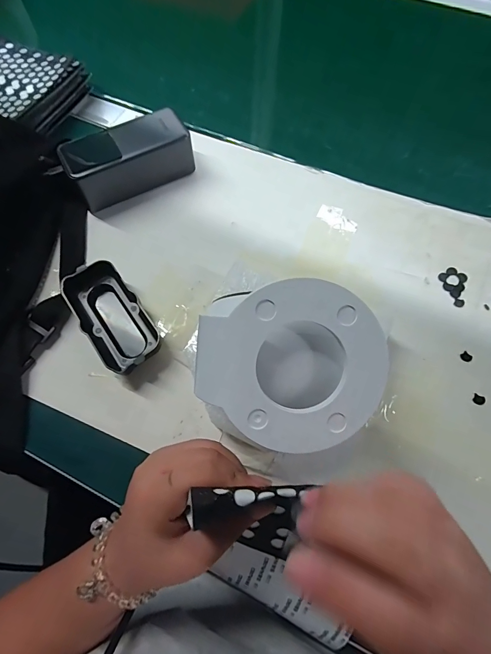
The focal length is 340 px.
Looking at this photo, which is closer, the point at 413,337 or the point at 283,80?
the point at 413,337

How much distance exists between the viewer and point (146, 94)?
83.3cm

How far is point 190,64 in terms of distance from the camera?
790 millimetres

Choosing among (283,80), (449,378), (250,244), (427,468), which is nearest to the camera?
(427,468)

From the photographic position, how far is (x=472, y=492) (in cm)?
27.0

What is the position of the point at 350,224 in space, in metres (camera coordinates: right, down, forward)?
(0.113, -0.111, 0.369)

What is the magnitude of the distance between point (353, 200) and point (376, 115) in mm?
746

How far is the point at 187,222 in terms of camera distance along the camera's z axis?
1.221ft

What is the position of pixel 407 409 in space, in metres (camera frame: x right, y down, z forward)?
(0.139, 0.071, 0.294)

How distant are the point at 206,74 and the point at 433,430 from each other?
888 millimetres

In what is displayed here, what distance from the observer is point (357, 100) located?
0.922 meters

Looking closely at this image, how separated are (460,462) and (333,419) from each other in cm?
17.2

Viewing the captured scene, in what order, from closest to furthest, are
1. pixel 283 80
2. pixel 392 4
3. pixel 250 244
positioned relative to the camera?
1. pixel 250 244
2. pixel 392 4
3. pixel 283 80

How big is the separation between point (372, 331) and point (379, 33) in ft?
3.202

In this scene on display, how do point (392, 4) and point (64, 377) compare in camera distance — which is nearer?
point (64, 377)

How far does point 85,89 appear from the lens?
1.449ft

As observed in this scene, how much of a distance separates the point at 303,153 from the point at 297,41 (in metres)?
0.273

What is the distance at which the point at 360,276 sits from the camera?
1.121ft

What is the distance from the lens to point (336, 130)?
982 millimetres

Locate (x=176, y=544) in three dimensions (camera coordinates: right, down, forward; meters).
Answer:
(-0.038, 0.120, 0.188)

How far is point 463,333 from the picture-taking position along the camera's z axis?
1.055ft

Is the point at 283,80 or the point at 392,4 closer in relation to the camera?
the point at 392,4

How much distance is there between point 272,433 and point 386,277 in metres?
0.230
